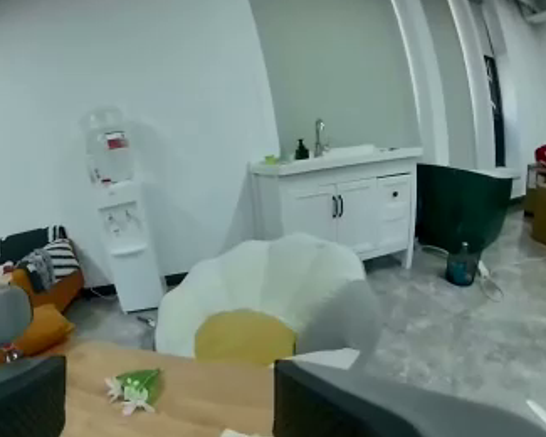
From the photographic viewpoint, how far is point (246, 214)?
1797 millimetres

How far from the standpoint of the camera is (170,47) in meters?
1.42

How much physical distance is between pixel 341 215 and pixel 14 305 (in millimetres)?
1535

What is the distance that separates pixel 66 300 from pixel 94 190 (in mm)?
753

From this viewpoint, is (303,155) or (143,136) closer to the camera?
(143,136)

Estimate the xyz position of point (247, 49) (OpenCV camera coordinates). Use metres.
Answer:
(-0.092, -1.132, 1.600)

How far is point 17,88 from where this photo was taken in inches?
41.24

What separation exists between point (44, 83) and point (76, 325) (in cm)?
169.0

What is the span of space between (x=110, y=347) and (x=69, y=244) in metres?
1.26

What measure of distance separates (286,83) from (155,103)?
3.082ft

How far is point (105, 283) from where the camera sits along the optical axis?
1538 millimetres

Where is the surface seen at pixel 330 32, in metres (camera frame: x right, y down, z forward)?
(0.543, -1.414, 1.883)

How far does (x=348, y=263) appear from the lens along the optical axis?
3.208 ft

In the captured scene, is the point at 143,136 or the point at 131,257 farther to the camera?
the point at 143,136

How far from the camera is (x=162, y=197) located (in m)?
1.58

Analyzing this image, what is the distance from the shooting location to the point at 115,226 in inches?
48.50

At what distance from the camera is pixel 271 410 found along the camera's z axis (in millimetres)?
394

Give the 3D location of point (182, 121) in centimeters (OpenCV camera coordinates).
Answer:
(-54.7, -64.0, 153.5)

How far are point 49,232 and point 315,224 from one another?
1732 millimetres

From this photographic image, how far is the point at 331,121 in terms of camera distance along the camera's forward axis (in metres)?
2.00

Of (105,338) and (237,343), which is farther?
(105,338)
